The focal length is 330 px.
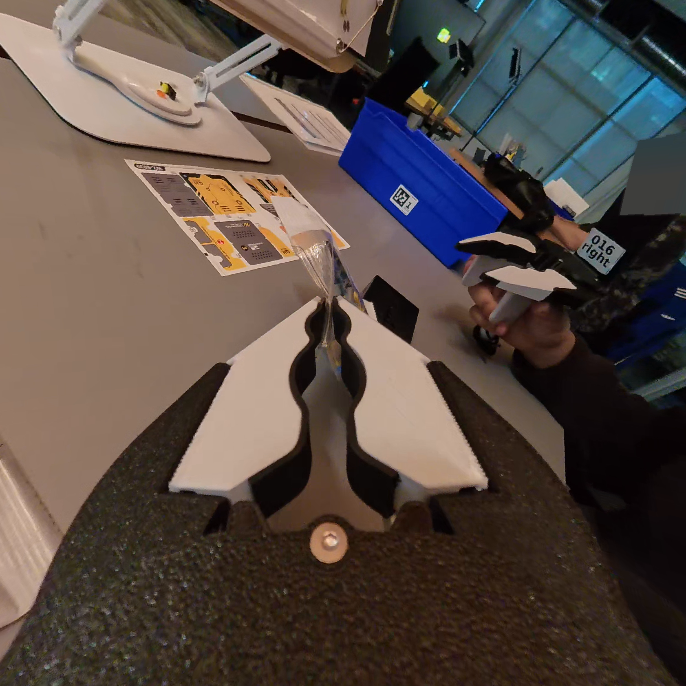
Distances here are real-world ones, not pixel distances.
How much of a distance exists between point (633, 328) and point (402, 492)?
2.533 metres

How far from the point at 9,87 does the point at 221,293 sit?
0.715 ft

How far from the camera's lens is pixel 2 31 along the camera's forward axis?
249 mm

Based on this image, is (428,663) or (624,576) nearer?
(428,663)

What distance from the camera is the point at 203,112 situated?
1.223 ft

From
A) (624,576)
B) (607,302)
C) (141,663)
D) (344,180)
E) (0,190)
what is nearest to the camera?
(141,663)

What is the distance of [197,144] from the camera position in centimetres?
32.2

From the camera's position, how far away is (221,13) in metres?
3.532

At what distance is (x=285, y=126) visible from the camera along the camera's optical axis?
0.521m

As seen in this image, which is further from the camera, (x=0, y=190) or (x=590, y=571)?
(x=0, y=190)

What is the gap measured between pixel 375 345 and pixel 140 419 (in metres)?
0.120

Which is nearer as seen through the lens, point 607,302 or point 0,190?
point 0,190

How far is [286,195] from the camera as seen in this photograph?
0.377 meters

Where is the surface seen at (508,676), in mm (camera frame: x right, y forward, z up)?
(20, 42, -40)

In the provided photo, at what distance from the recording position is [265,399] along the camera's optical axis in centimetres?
8.3

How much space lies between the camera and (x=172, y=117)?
316 millimetres

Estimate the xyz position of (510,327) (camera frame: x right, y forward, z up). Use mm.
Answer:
(188, 379, 18)

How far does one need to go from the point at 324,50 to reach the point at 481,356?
366mm

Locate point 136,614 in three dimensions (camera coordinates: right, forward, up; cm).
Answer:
(-2.8, 4.4, -3.6)

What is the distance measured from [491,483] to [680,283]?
105.40 inches

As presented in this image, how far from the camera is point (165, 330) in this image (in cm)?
18.4

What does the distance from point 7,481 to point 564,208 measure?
2833mm

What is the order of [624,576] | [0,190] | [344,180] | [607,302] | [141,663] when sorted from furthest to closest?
[607,302]
[344,180]
[624,576]
[0,190]
[141,663]
